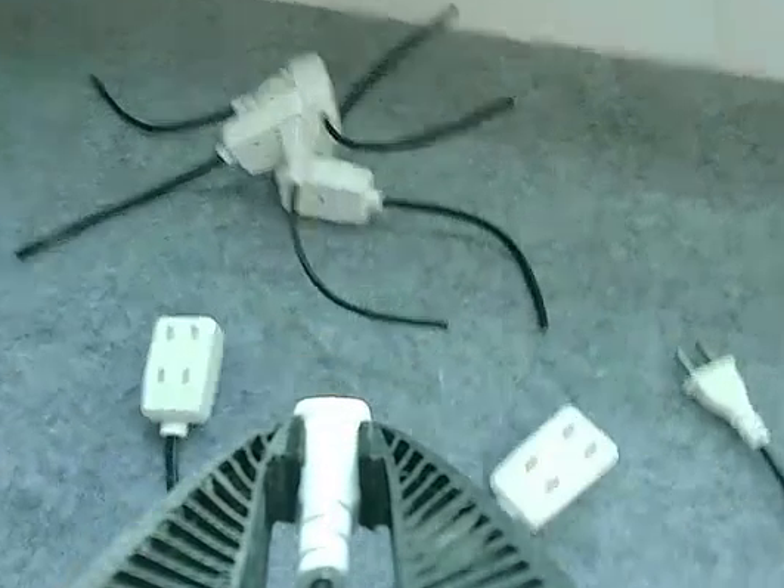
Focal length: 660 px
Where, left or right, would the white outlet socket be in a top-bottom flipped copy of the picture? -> left
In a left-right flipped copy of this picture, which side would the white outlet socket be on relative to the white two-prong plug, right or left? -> right
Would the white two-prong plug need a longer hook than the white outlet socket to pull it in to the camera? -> no
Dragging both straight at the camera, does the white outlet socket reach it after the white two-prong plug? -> yes
